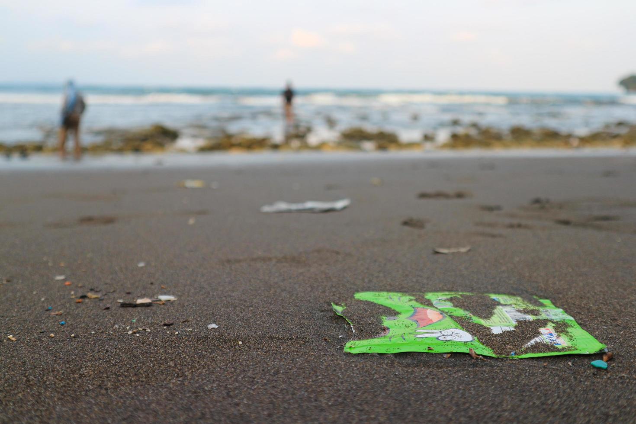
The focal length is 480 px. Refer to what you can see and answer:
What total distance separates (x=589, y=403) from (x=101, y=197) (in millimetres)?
4471

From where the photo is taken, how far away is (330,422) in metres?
1.30

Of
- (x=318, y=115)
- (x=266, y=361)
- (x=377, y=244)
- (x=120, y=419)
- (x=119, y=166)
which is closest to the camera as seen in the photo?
(x=120, y=419)

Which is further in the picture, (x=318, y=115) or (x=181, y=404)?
(x=318, y=115)

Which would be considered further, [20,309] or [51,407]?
[20,309]

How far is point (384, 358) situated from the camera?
5.34ft

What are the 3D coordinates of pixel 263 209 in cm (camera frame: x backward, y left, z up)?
(-411, 47, 2)

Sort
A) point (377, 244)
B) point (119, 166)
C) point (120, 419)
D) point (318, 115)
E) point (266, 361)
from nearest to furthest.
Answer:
point (120, 419), point (266, 361), point (377, 244), point (119, 166), point (318, 115)

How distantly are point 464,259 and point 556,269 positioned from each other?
0.47 m

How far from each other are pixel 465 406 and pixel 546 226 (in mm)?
2461

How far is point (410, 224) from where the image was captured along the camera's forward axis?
354 centimetres

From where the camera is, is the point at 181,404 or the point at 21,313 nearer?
the point at 181,404

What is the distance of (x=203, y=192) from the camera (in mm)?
4953

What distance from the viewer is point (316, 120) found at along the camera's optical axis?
16844mm

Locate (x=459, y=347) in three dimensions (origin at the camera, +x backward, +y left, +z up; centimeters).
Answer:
(-168, -50, -48)

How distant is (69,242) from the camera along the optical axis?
3082 mm

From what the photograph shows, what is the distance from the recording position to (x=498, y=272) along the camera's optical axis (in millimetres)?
2479

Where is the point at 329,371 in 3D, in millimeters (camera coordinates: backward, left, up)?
(-1553, -36, -519)

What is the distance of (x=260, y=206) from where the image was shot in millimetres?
4281

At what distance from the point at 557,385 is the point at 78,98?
348 inches

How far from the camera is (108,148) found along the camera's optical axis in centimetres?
939

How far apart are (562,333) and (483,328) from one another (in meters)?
0.28

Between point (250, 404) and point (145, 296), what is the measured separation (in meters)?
1.03
